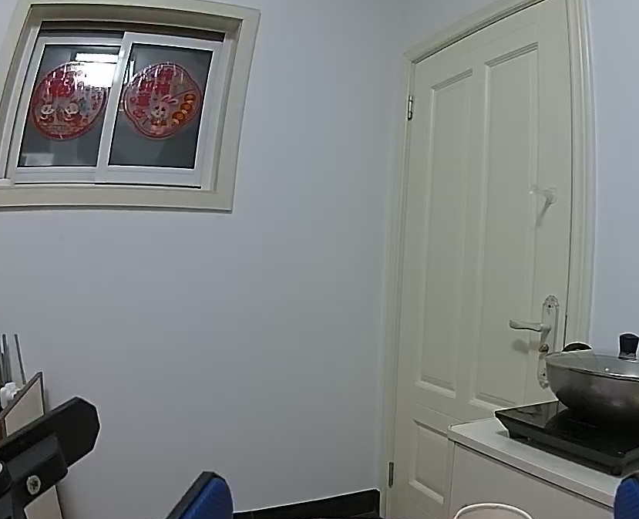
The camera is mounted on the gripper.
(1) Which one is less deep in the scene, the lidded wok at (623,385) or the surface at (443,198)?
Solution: The lidded wok at (623,385)
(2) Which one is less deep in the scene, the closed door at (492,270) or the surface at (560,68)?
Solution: The surface at (560,68)
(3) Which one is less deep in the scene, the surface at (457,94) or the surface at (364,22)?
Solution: The surface at (457,94)
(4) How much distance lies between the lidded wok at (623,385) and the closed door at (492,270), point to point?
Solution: 2.7 feet
